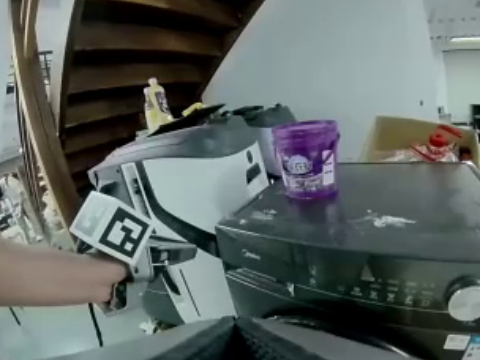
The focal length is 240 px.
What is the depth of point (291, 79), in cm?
162.4
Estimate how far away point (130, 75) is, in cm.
146.1
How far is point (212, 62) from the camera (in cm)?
186.9
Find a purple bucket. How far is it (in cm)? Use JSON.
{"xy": [305, 147], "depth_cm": 52.7}
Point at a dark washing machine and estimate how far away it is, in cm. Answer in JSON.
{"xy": [417, 262], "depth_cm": 29.2}
